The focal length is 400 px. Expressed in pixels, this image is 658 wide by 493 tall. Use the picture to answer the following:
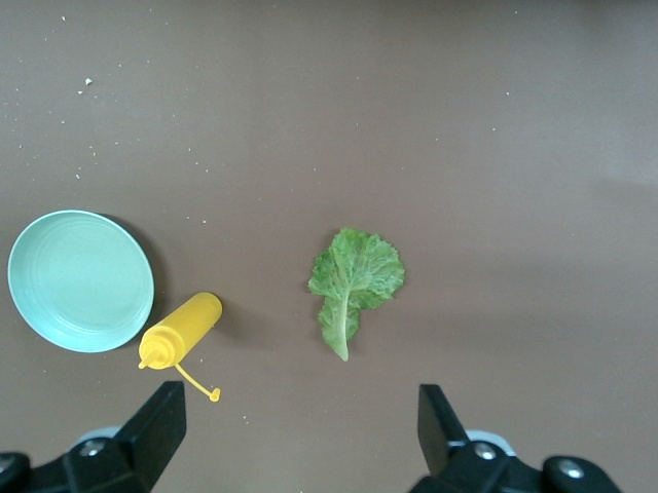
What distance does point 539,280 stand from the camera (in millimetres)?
537

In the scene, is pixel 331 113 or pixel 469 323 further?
pixel 469 323

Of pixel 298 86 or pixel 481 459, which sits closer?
pixel 481 459

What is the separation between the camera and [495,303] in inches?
21.43

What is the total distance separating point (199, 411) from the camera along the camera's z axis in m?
0.587

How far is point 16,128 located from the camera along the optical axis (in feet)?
1.695

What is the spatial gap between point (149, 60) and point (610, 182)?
0.609 meters

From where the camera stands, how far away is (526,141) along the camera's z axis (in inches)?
19.82

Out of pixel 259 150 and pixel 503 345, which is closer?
pixel 259 150

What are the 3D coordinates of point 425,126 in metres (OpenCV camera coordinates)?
(0.119, -0.154, 0.503)

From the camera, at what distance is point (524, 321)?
54.8cm

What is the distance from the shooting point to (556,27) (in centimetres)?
47.9

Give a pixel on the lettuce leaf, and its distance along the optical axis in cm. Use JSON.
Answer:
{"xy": [353, 276], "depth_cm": 52.1}

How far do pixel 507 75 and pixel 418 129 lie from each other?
0.126 metres

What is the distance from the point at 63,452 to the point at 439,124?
2.399ft

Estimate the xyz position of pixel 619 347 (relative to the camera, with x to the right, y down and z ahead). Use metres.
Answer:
(0.403, 0.139, 0.551)

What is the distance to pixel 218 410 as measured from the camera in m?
0.586

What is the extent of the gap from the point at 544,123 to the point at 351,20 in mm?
274
